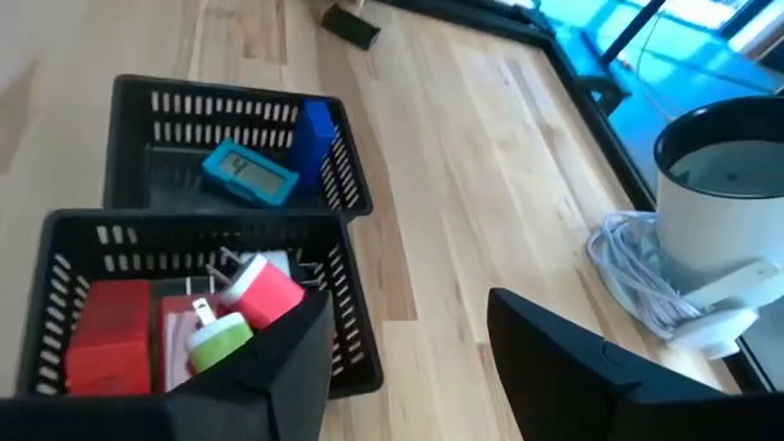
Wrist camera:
Query: Which way, left or right, is the correct direction to pan the camera to centre the red block located at [107, 354]?
Result: Left.
Query: Suppose a person claims the red block located at [107, 354] is closer to the lens than the blue block located at [314, 133]. Is that person right or wrong?
Result: Right.
Query: In a left-right flipped copy of this picture, which side would the blue block located at [314, 133] be on relative to the red block located at [107, 354], right or left?
Result: Left.
Query: In a re-render with exponential distance fog, which would show stronger contrast, the blue block located at [314, 133] or the red block located at [107, 354]?
Result: The red block.
